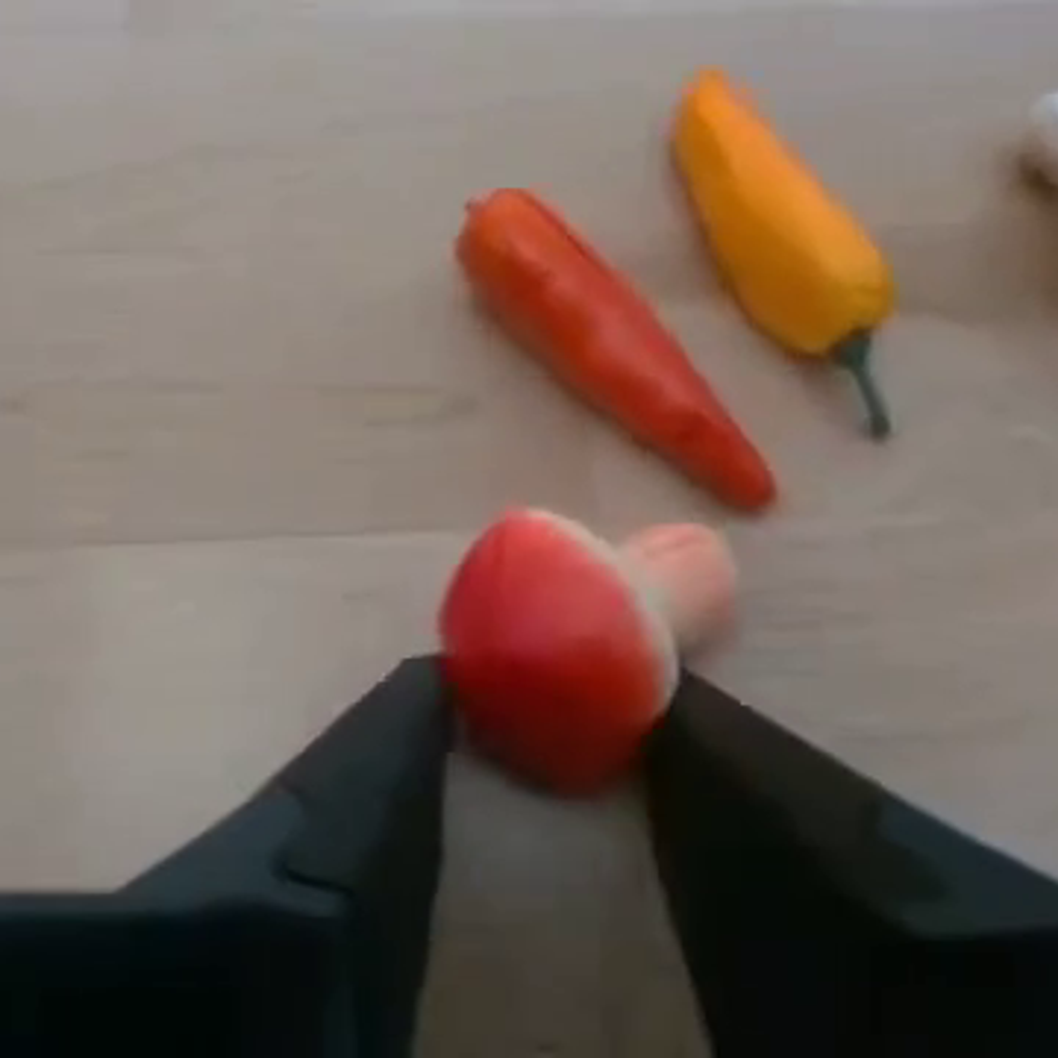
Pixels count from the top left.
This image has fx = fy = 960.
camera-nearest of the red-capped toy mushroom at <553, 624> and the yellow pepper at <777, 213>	red-capped toy mushroom
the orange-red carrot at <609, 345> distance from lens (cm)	12
